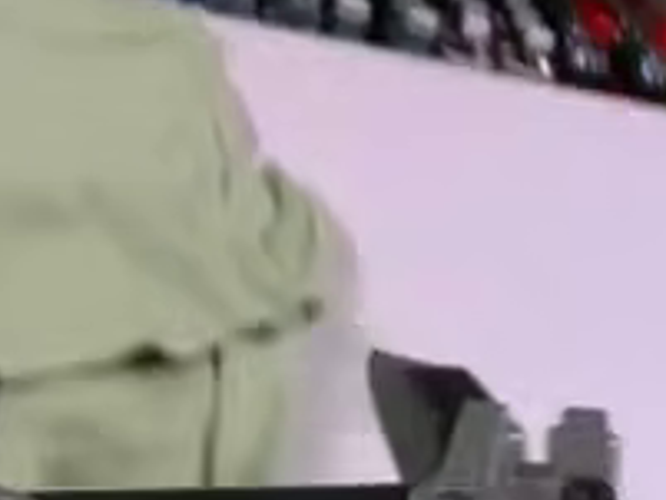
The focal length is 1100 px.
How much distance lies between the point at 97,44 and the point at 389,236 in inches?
6.41

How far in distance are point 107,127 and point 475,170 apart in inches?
6.02

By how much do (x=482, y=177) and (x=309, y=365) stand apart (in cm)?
16.1

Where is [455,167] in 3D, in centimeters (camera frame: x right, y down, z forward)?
(4.9, -3.5, 46.2)

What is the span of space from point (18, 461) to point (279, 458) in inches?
2.65

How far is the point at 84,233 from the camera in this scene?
0.35 meters

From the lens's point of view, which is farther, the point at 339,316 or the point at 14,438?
the point at 339,316

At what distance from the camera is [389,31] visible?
1.32 metres

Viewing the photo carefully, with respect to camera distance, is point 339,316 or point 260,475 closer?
point 260,475

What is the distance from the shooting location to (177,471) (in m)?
0.27

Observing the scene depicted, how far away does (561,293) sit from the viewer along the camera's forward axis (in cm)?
40.0

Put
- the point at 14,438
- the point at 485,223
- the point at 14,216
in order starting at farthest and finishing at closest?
the point at 485,223 → the point at 14,216 → the point at 14,438

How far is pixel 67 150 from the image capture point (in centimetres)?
39.0

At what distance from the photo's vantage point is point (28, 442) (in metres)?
0.28

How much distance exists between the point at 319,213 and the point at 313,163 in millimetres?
36

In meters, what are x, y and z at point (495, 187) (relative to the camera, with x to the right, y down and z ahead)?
(0.063, -0.026, 0.453)

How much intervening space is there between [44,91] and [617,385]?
0.23m

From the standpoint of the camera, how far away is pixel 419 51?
1.30m

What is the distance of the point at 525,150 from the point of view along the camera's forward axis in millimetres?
492

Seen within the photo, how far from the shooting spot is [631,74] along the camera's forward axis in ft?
4.35

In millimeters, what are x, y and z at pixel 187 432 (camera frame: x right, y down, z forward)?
(-38, 47, 286)

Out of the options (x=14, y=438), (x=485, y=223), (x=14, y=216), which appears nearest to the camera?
(x=14, y=438)
